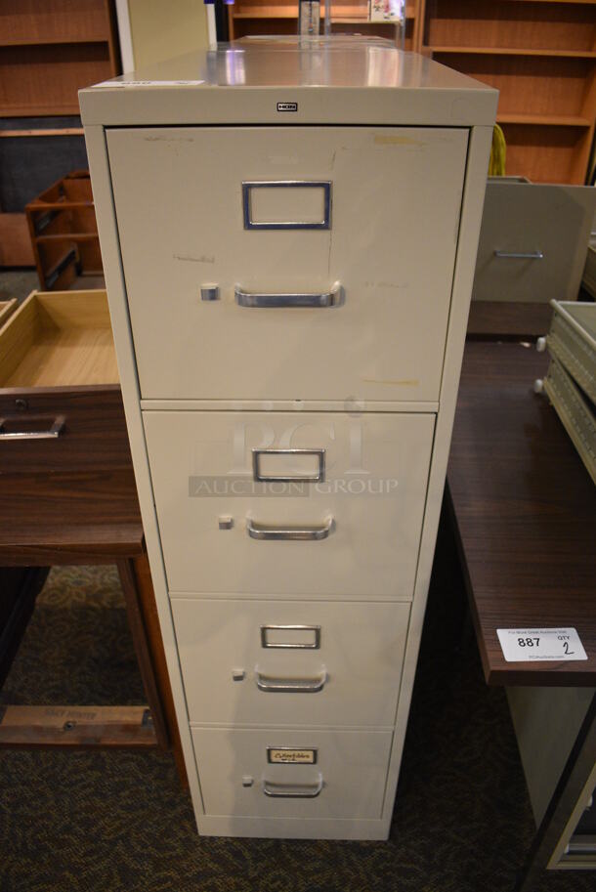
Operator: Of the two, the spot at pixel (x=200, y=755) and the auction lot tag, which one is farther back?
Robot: The spot at pixel (x=200, y=755).
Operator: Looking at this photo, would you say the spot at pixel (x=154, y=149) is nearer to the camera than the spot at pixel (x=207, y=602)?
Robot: Yes.
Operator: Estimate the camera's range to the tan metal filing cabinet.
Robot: Approx. 1.13 metres.
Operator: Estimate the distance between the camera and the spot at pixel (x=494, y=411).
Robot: Approx. 1.74 metres.
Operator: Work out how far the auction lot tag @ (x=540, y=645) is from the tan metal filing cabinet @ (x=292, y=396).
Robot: Approx. 0.47 metres.
